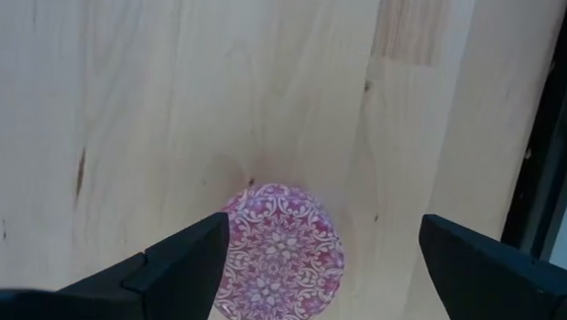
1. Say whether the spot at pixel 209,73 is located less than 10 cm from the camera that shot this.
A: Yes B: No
B
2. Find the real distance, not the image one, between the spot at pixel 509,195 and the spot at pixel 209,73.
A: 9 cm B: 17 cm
B
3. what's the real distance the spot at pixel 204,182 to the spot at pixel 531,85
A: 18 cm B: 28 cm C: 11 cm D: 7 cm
A
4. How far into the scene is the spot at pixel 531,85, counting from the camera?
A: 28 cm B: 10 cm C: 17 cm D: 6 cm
C
